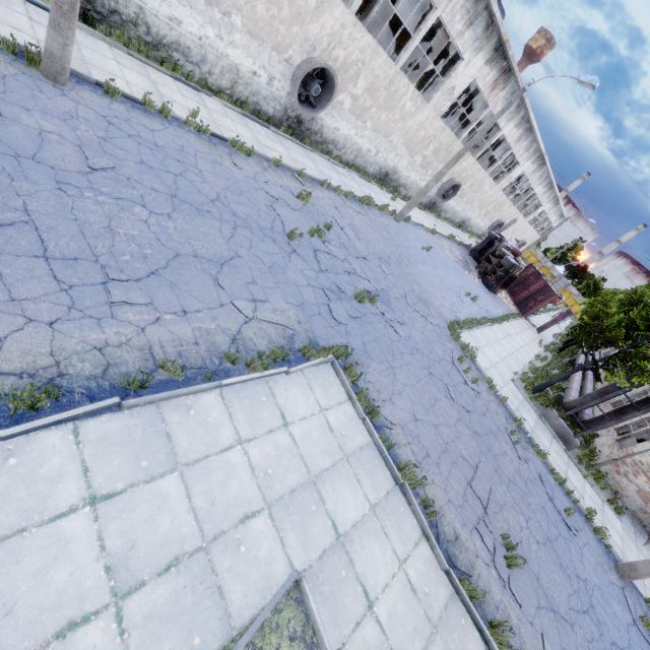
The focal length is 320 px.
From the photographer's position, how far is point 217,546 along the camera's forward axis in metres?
4.16

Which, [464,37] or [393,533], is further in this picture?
[464,37]

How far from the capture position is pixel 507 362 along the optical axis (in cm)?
1753

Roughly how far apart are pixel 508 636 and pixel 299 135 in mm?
19986

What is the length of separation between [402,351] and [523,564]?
231 inches

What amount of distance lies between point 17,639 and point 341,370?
6000 mm

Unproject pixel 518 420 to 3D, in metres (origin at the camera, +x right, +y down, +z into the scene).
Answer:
(7.78, 3.86, 13.07)

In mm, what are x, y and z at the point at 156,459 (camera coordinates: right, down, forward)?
(-2226, 1782, 4305)

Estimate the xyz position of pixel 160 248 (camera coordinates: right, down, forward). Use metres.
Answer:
(-3.31, -1.55, 6.56)

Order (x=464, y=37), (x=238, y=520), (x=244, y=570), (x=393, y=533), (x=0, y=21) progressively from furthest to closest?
1. (x=464, y=37)
2. (x=0, y=21)
3. (x=393, y=533)
4. (x=238, y=520)
5. (x=244, y=570)

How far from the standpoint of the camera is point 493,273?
2733 cm

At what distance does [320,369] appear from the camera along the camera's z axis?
24.5ft

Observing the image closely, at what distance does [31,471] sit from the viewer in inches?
137

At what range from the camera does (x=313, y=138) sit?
1775 centimetres

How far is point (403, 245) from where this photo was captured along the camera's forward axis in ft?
59.8

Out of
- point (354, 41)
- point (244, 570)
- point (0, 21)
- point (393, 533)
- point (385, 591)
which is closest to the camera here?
point (244, 570)

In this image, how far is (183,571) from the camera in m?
3.80

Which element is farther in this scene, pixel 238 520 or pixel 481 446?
pixel 481 446

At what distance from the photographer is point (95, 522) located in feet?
11.7

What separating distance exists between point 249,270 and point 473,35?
19300 mm

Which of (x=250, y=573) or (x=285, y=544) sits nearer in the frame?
(x=250, y=573)

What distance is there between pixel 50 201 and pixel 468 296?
20.4 m

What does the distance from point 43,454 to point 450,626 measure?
6.82 metres
